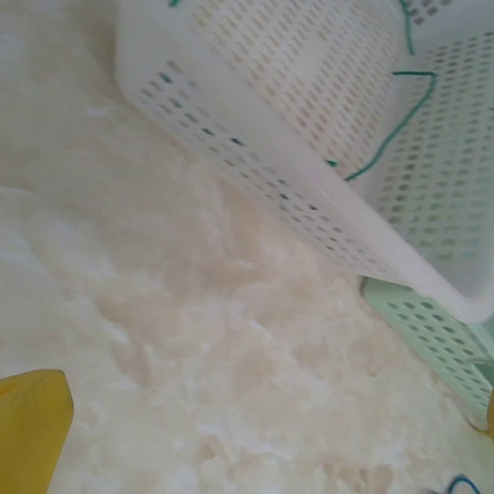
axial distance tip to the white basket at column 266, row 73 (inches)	10
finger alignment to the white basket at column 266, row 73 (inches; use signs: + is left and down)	[0, -2]
